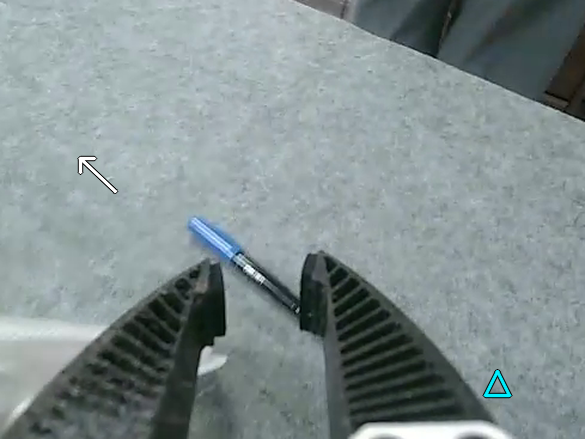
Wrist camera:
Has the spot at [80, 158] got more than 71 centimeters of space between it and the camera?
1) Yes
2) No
2
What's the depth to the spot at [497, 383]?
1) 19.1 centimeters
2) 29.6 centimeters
2
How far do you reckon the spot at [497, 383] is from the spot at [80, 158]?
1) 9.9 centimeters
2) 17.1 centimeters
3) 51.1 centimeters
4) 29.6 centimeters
4
